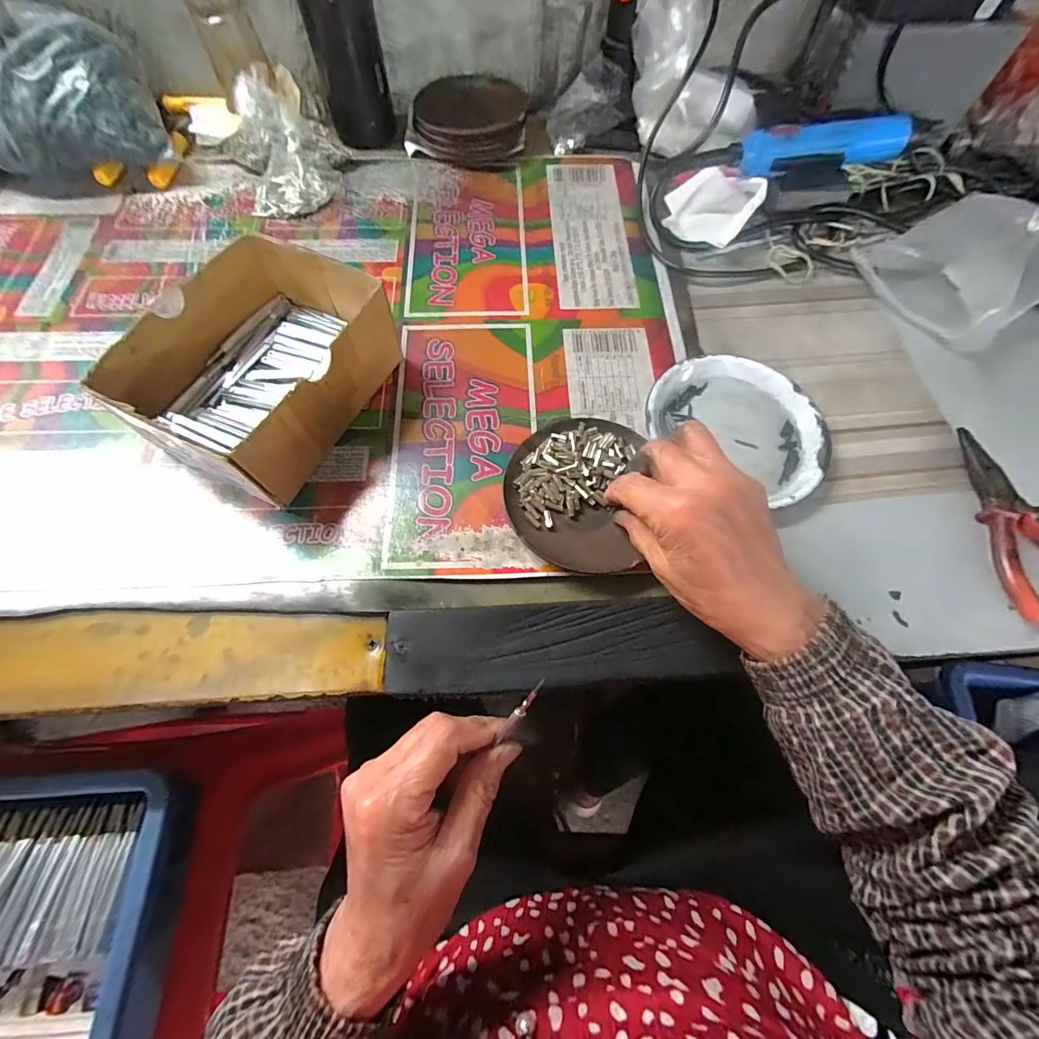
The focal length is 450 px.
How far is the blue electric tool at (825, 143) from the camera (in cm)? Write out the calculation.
Edges: (741, 155), (913, 133)
Real size across the view ≈ 16.1 cm
Size in pixels = √((913 - 741)² + (155 - 133)²) = 173 px
Distance from the camera = focal length × real size / size in pixels = 450 × 16.1 / 173 = 41.9 cm
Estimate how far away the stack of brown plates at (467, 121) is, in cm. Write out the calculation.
Edges: (408, 119), (527, 119)
Real size across the view ≈ 12.6 cm
Size in pixels = 527 - 408 = 119 px
Distance from the camera = focal length × real size / size in pixels = 450 × 12.6 / 119 = 47.6 cm
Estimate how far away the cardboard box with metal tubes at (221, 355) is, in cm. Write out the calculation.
Edges: (332, 258), (173, 457)
Real size across the view ≈ 18.1 cm
Size in pixels = √((332 - 173)² + (457 - 258)²) = 255 px
Distance from the camera = focal length × real size / size in pixels = 450 × 18.1 / 255 = 31.9 cm
